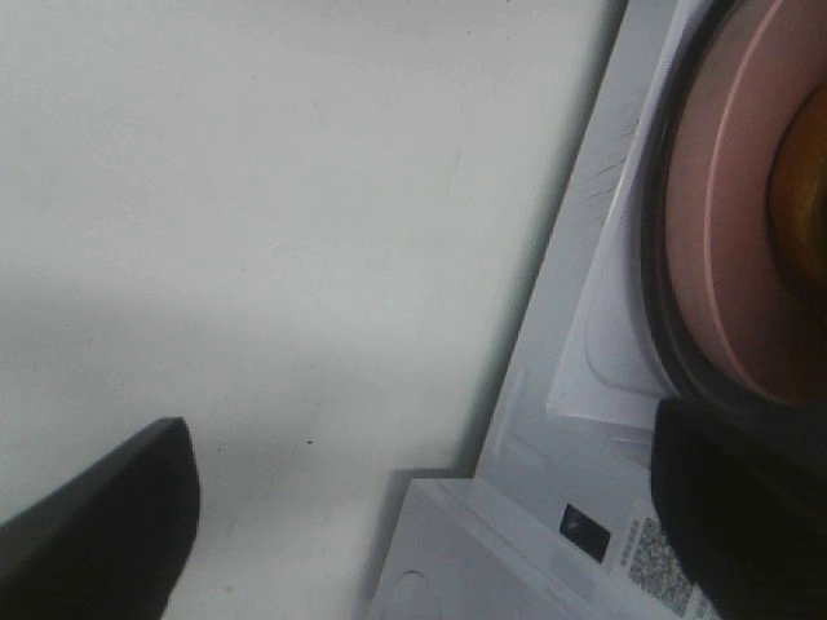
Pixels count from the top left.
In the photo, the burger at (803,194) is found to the right of the gripper.
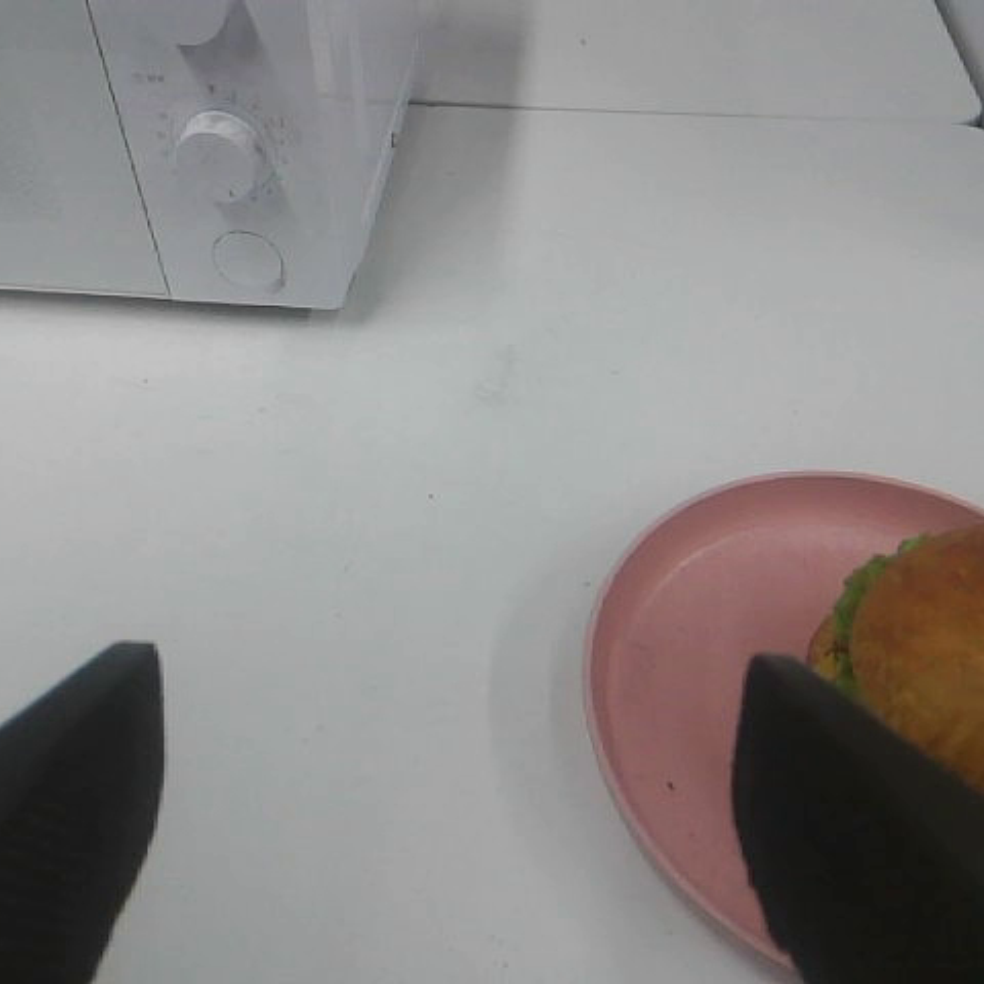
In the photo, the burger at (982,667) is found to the right of the gripper.
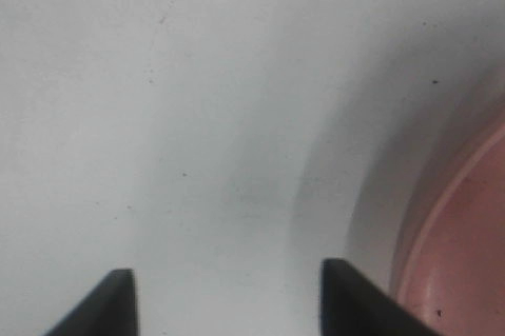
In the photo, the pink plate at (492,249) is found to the right of the gripper.
